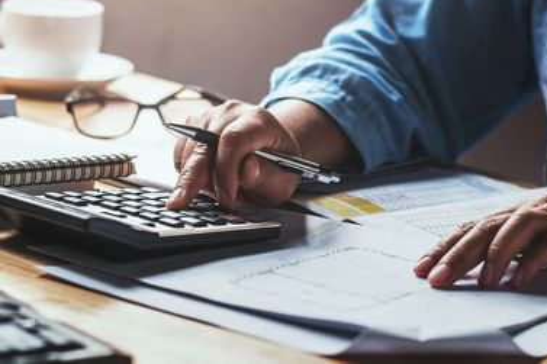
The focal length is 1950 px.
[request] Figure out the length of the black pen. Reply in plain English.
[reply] The estimated length of the black pen is 0.13 meters.
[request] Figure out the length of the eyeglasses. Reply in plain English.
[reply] The estimate for the length of the eyeglasses is 0.13 meters.
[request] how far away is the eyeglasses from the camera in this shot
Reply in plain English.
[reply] The image puts the eyeglasses at a depth of 1.66 meters.
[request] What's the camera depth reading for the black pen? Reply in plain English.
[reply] From where the picture was taken, the black pen is about 1.35 meters away.
